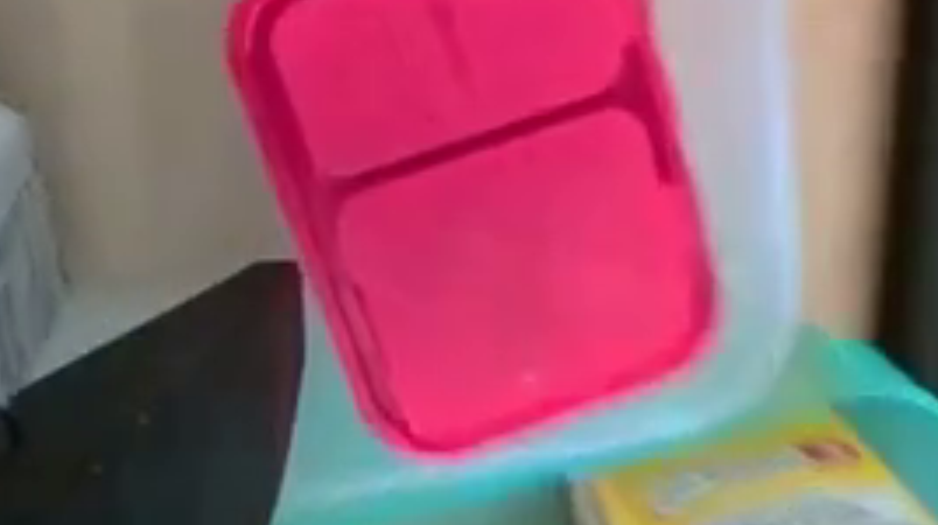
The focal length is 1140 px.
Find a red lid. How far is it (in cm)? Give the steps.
Pixel: (446, 57)
Edges: (292, 230), (667, 94)
Span in the image = sqrt((667 - 292)**2 + (230 - 94)**2) = 399 px
Real span ~ 4.7 cm
Depth = focal length * real span / span in the image = 1140 * 4.7 / 399 = 13.4 cm
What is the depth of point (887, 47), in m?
0.231
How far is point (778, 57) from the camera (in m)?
0.227
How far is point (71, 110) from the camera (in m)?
0.200
